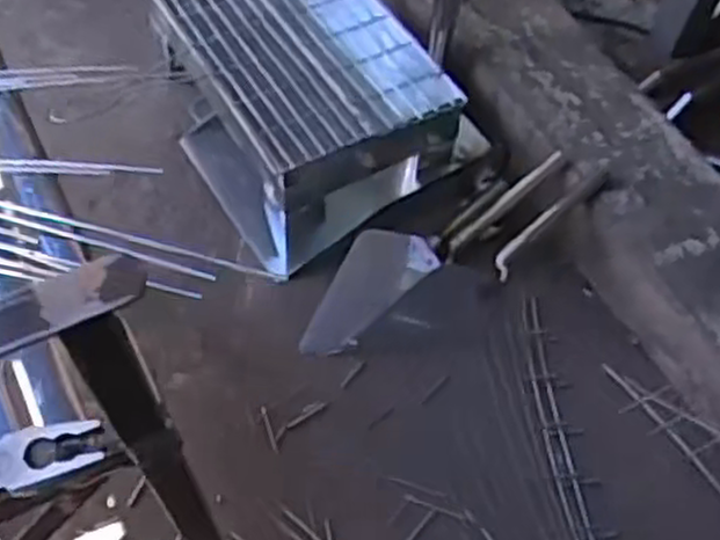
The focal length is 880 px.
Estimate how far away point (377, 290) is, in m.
0.962
